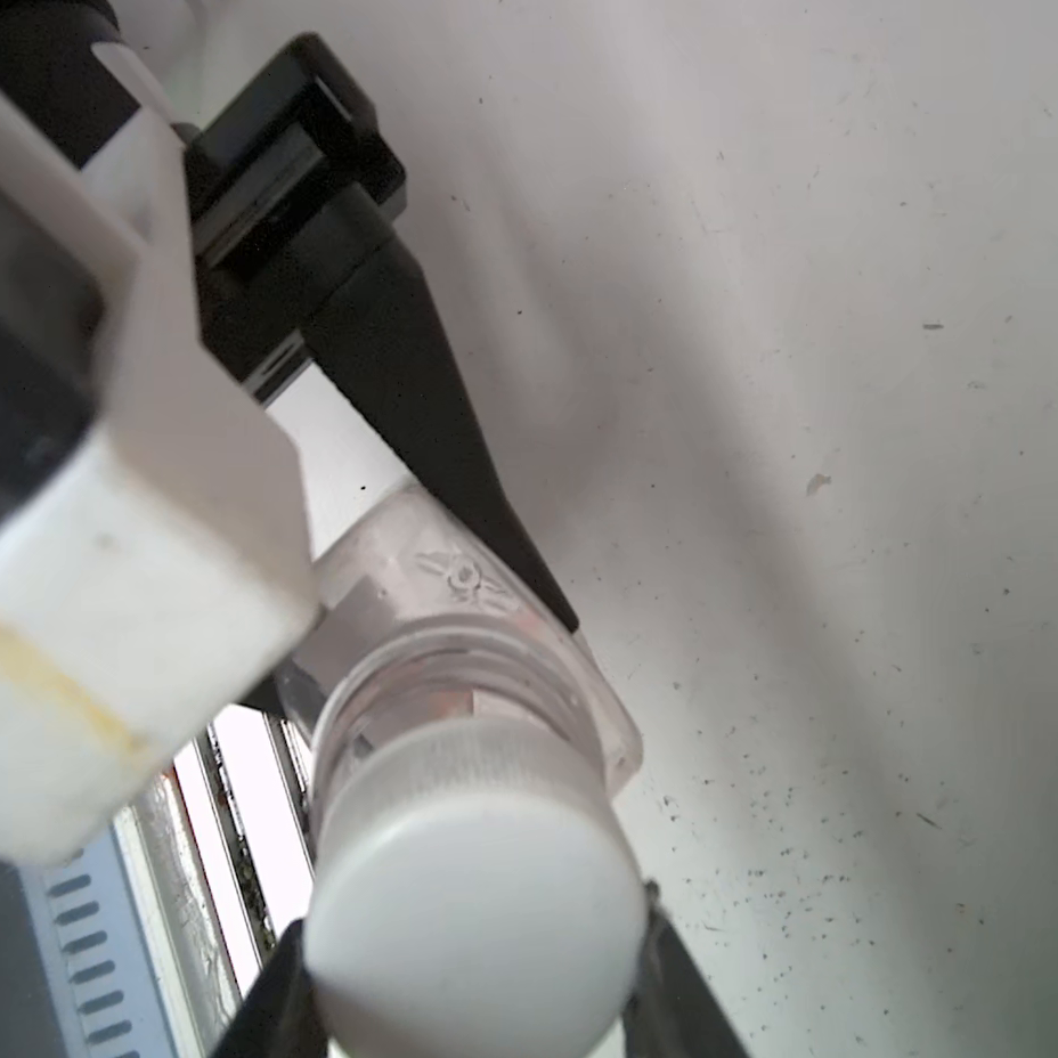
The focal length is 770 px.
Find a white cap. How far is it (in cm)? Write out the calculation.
Location: (478, 916)
Opposite edges: (308, 968), (631, 855)
Apparent size = √((631 - 308)² + (968 - 855)²) = 342 px
Physical size ≈ 3.6 cm
Depth = focal length · physical size / apparent size = 770 · 3.6 / 342 = 8.1 cm
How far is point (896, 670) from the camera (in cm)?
30.9
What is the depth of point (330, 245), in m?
0.11
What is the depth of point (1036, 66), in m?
0.33
